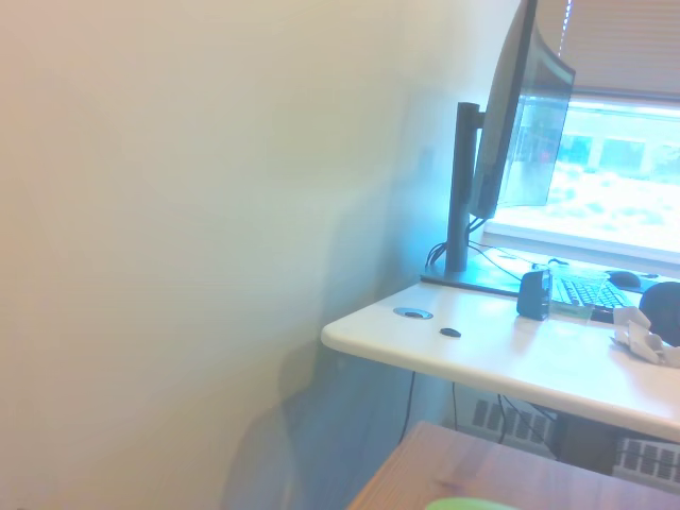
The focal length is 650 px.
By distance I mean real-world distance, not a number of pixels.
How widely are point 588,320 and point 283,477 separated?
0.590 m

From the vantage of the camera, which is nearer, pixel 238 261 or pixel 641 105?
pixel 238 261

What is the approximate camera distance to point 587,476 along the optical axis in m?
0.626

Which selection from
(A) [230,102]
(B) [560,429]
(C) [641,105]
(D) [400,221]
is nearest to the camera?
(A) [230,102]

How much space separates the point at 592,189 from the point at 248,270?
5.392ft

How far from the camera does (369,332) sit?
96.2 cm

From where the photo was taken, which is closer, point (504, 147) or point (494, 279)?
point (504, 147)

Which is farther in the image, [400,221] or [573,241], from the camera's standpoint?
[573,241]

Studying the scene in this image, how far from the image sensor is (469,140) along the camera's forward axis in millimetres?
1367

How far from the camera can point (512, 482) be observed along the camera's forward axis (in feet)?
1.947

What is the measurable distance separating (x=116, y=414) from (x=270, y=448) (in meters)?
0.384

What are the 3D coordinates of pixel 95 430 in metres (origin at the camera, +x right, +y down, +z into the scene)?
(-0.236, 0.168, 0.640)

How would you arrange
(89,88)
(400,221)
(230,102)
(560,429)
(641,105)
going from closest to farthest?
(89,88)
(230,102)
(560,429)
(400,221)
(641,105)

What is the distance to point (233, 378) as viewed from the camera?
85.8cm

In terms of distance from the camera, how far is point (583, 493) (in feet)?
1.941

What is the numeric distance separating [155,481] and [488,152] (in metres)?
0.738

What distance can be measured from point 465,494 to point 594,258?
1.722 meters

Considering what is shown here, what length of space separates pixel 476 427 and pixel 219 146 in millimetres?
1465

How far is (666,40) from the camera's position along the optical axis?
75.98 inches

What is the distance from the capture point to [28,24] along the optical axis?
0.485 meters

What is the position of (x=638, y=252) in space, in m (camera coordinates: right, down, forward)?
(0.942, -0.019, 2.072)

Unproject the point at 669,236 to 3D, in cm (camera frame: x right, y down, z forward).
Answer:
(105.0, -7.0, 209.0)

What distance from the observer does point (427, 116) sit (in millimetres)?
1350
